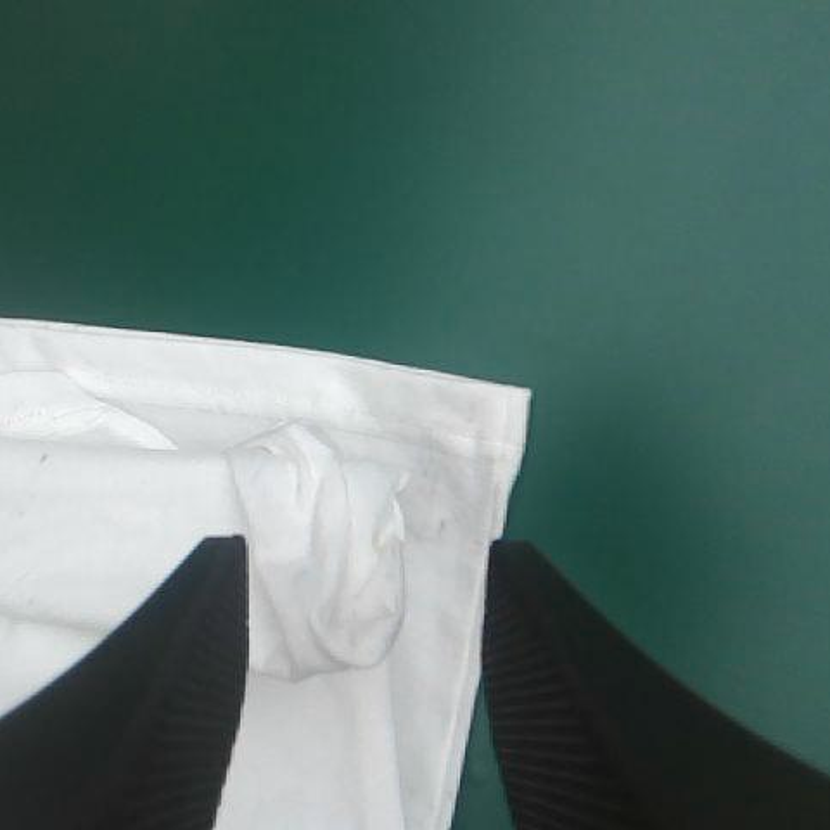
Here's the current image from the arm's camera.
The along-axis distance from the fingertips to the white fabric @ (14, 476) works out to 11.5 cm.
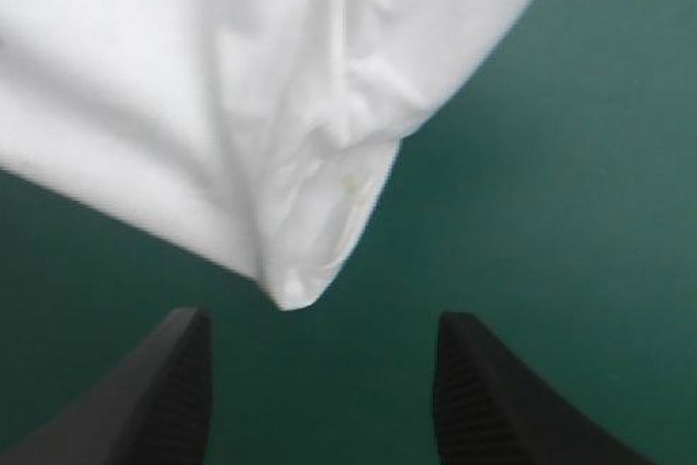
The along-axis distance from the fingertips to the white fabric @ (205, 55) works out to 8.6 cm.
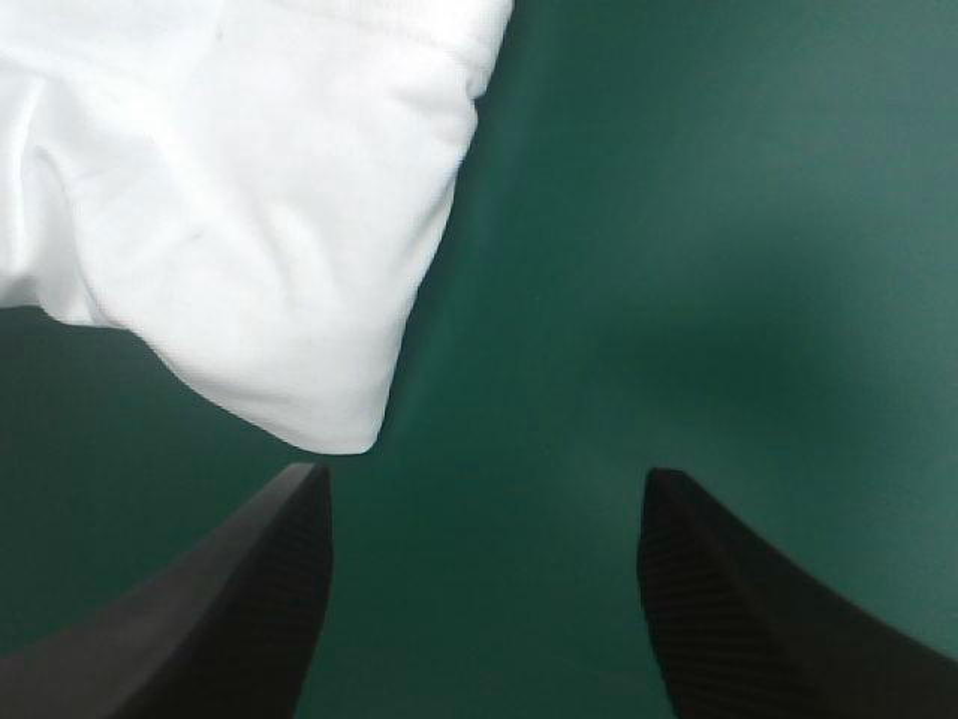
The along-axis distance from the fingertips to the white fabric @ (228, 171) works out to 12.3 cm.
